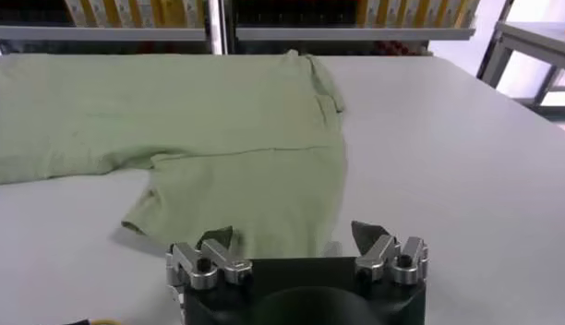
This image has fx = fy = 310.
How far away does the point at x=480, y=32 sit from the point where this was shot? around 173 centimetres
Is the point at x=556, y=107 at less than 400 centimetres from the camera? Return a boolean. true
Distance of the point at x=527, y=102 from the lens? around 216 centimetres
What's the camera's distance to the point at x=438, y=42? around 172 centimetres
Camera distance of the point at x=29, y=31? around 99 centimetres
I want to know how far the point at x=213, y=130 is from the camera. around 37 centimetres
